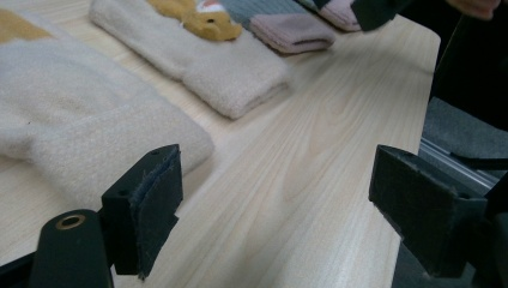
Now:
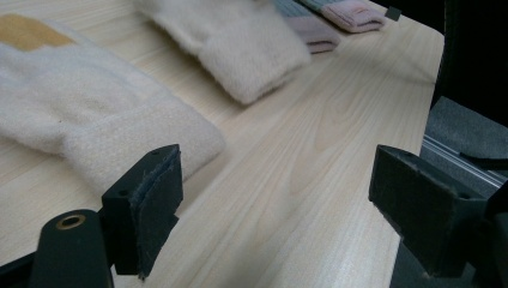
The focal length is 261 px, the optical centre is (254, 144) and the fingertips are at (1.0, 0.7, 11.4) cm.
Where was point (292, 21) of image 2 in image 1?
[286, 18]
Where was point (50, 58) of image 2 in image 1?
[22, 52]
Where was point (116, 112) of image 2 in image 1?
[94, 112]
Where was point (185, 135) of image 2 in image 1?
[170, 138]
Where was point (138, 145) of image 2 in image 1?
[117, 150]
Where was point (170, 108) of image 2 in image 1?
[155, 109]
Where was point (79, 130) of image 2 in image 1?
[50, 133]
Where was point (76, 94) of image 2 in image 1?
[48, 92]
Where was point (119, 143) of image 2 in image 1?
[95, 147]
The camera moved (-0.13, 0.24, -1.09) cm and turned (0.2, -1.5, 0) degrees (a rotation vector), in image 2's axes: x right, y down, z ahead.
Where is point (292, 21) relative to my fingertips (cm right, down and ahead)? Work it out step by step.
In image 1: (286, 18)
Lens distortion: small
Corrected for the turn = (286, 18) rotated by (-0.2, 1.5, 0) degrees = (293, 19)
Shift in y = 19 − 21 = -2 px, too small to triangulate
Estimated depth ≈ 27.3 cm
Right of the camera ≈ 4.1 cm
Down from the camera ≈ -13.0 cm
From the fingertips = (right, down, depth) − fingertips = (4.1, -13.0, 27.3) − (1.0, 0.7, 11.4) = (3.1, -13.7, 15.9) cm
Is that point where the fingertips would close? no
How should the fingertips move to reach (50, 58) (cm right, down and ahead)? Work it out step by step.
In image 1: (22, 52)
Lens distortion: small
Corrected for the turn = (22, 52) rotated by (-0.2, 1.5, 0) degrees = (34, 55)
Shift in x = 34 − 50 = -16 px
Pixels from centre = 34 − 254 = -220 px
Depth = (focal length × move right − pixels from centre × move ahead) ÷ shift = (261 × (-0.13) − (-220) × (-1.09)) ÷ (-16) = (-33.93 − 239.8) ÷ (-16) = -273.73 ÷ (-16) = 17.1 cm
Right of the camera = (x − centre x) × depth ÷ focal length = (50 − 254) × 17.1 ÷ 261 = -13.4 cm
Down from the camera = (y − centre y) × depth ÷ focal length = (58 − 144) × 17.1 ÷ 261 = -5.6 cm
From the fingertips = (right, down, depth) − fingertips = (-13.4, -5.6, 17.1) − (1.0, 0.7, 11.4) = (-14.4, -6.3, 5.7) cm
Is that point where the fingertips would close? no
